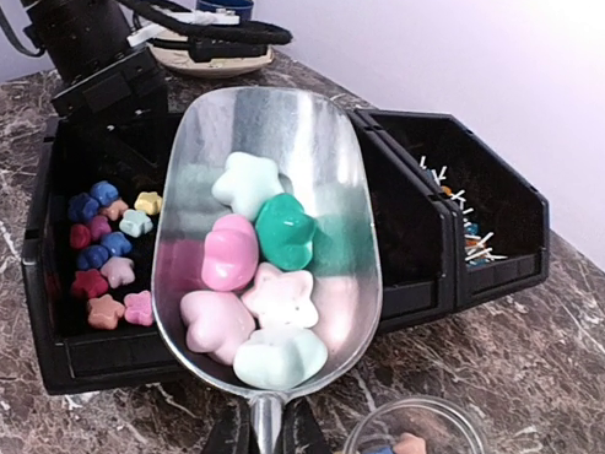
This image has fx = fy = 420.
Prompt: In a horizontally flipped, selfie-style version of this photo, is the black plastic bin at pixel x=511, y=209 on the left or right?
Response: Left.

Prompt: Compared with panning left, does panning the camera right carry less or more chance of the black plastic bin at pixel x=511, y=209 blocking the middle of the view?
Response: More.

